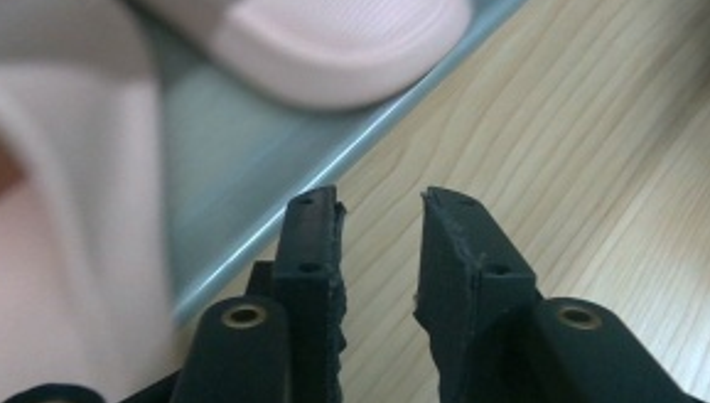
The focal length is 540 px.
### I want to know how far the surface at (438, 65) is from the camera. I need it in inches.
8 inches

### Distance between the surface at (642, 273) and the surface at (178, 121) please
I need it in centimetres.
18 centimetres

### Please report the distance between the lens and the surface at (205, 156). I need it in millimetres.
198 millimetres

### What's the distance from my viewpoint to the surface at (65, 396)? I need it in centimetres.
6 centimetres

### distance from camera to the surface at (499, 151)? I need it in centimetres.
20 centimetres

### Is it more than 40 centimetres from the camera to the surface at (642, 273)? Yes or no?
no

